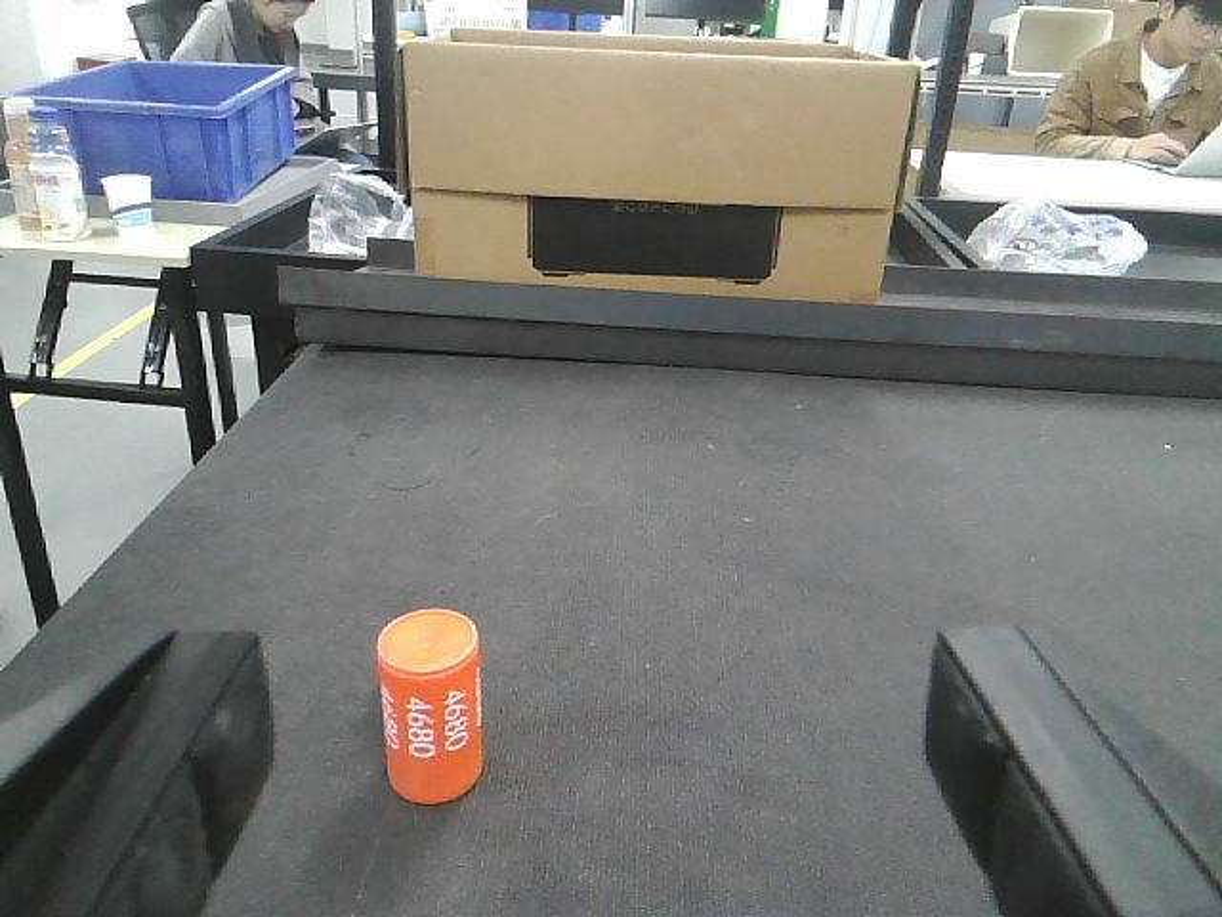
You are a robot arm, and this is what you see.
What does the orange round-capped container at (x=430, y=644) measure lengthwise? 0.090 m
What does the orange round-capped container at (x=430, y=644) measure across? 0.045 m
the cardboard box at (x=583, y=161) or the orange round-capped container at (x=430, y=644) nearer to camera the orange round-capped container
